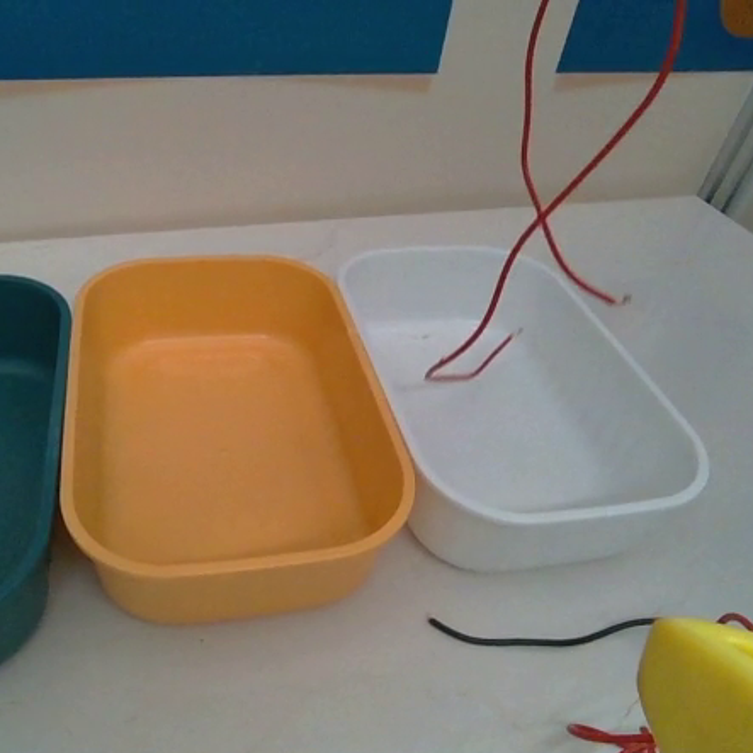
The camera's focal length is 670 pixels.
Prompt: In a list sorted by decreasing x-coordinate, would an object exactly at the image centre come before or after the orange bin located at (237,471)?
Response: before

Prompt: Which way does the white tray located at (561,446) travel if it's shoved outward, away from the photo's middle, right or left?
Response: right

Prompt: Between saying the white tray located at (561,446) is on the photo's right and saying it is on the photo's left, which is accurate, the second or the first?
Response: the first

